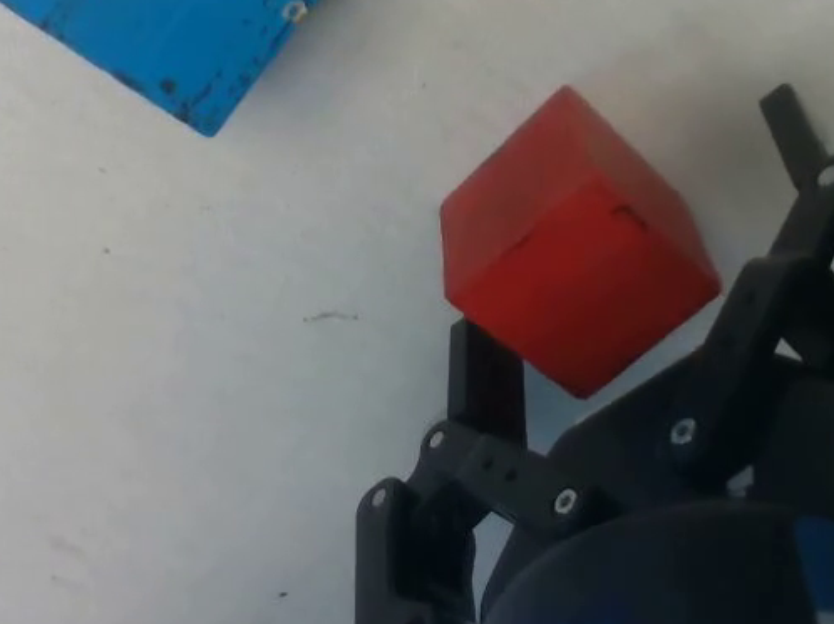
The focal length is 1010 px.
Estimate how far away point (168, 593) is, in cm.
36.6
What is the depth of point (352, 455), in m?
0.336
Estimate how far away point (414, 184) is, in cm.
27.8
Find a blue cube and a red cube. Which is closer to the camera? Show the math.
Blue cube: at (161, 25), depth: about 19.9 cm
Red cube: at (575, 238), depth: about 23.5 cm
Depths: 19.9 < 23.5
Closer to the camera: blue cube
